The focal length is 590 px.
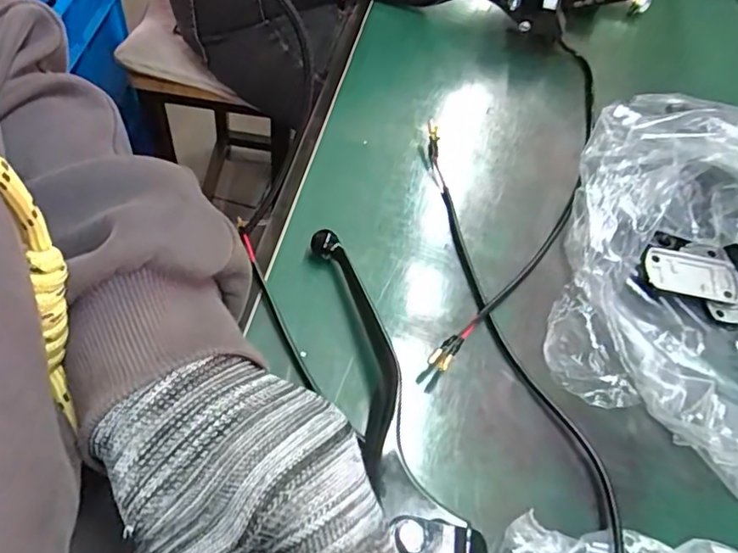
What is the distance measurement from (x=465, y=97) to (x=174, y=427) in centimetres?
31.1

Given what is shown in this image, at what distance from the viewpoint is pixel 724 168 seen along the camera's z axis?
0.335 m

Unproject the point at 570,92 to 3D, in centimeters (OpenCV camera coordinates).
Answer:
(14.5, -13.4, 43.4)

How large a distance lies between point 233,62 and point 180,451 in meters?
0.567

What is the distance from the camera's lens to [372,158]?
382 millimetres

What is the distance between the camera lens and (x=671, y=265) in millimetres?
356

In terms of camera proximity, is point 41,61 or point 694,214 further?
point 694,214

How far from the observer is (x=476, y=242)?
1.176ft

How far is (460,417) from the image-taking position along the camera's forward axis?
30.6 cm

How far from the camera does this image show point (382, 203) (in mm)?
364

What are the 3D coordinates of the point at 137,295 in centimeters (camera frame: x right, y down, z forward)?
(-9.1, 0.7, 22.4)

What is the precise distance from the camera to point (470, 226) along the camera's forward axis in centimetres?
36.3

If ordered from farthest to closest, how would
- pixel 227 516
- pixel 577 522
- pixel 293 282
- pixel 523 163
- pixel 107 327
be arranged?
pixel 523 163, pixel 293 282, pixel 577 522, pixel 107 327, pixel 227 516

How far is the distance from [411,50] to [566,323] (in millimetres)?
251

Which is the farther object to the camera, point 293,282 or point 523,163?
point 523,163

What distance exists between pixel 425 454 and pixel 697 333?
16.8cm

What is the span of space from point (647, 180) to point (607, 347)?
0.347 feet

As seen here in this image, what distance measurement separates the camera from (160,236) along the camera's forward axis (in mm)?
222

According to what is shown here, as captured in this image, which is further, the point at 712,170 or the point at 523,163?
the point at 523,163

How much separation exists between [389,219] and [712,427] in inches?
7.43

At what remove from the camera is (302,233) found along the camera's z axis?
0.334m

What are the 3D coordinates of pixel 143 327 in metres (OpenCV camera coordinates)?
(-0.087, 0.020, 0.223)

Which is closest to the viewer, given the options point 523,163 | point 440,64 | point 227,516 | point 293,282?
point 227,516
